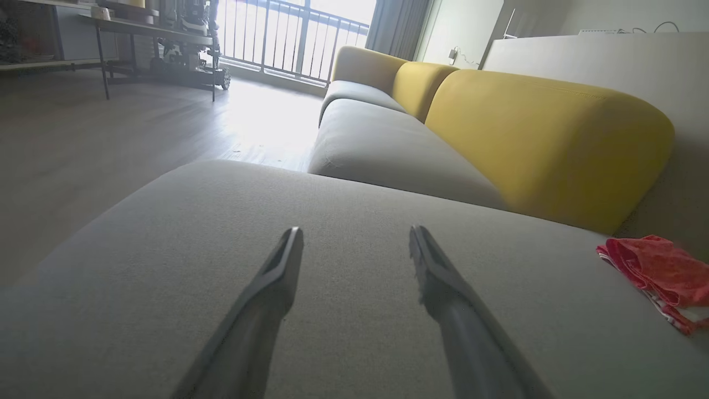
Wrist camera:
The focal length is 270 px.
Query: Figure out the depth difference between the spot at pixel (92, 77) and the closer spot at pixel (81, 19)
I need it in cm. Use a full sentence.
Result: The spot at pixel (92, 77) is more remote from the camera than the spot at pixel (81, 19) by 41 cm.
Query: does the spot at pixel (410, 98) exceed 500 cm in distance from the camera
Result: No
Query: Looking at this photo, is the spot at pixel (61, 181) or the spot at pixel (186, 135) farther from where the picture was taken? Use a full sentence.
Result: Of the spot at pixel (61, 181) and the spot at pixel (186, 135), the one with the larger depth is the spot at pixel (186, 135).
Query: Between the spot at pixel (578, 365) and the spot at pixel (320, 92), which is at greater depth? Use a full sentence.
Result: Ranking the spot at pixel (578, 365) and the spot at pixel (320, 92) by depth, the farther comes out as the spot at pixel (320, 92).
Query: Could you tell me how far apart the spot at pixel (186, 135) and the spot at pixel (410, 98) really are, in cm? Use a full sentence.
Result: The Euclidean distance from the spot at pixel (186, 135) to the spot at pixel (410, 98) measures 138 cm.
Query: Estimate the real-world distance between the spot at pixel (578, 365) and the spot at pixel (92, 77). I need it in cm. Use a full sentence.
Result: Measured point to point, the spot at pixel (578, 365) and the spot at pixel (92, 77) are 291 cm apart.
Query: What's the length of the vector from the spot at pixel (81, 19) to the spot at pixel (320, 92), in cm? Use a full sentence.
Result: The Euclidean distance from the spot at pixel (81, 19) to the spot at pixel (320, 92) measures 201 cm.
